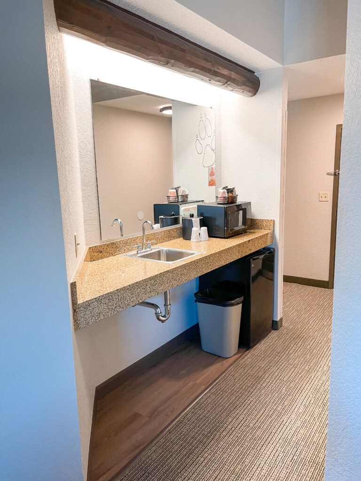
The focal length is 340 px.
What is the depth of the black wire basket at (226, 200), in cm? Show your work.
Opposite edges: (215, 200), (237, 198)
Actual size ≈ 18.8 cm
Apparent size = √((237 - 215)² + (200 - 198)²) = 22 px
Depth = focal length · actual size / apparent size = 340 · 18.8 / 22 = 290.5 cm
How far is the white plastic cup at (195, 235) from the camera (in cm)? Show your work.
Opposite edges: (196, 227), (195, 241)
Actual size ≈ 11.8 cm
Apparent size = √((196 - 195)² + (241 - 227)²) = 14 px
Depth = focal length · actual size / apparent size = 340 · 11.8 / 14 = 286.6 cm
